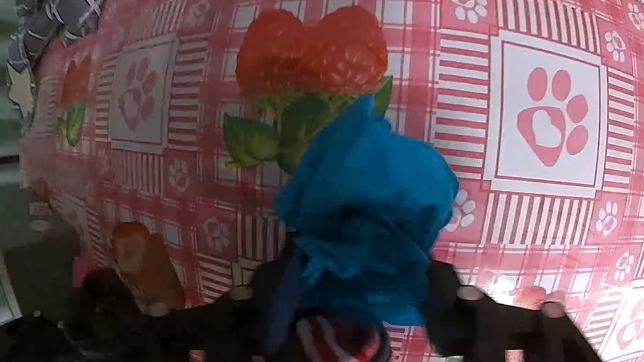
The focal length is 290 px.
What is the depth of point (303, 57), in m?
0.126
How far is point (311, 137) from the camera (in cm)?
12.8
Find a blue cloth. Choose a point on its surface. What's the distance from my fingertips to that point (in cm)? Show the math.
Where the fingertips would meet: pixel (358, 243), depth ≈ 12.9 cm
Blue cloth: pixel (366, 200), depth ≈ 9.9 cm
Ahead = object depth - fingertip depth = 9.9 - 12.9 = -3.0 cm
Right of the fingertips ≈ 0.3 cm
Down from the fingertips ≈ -2.4 cm
Distance = √(ahead² + right² + down²) = √((-3.0)² + 0.3² + (-2.4)²) = 3.9 cm
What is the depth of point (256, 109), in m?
0.131
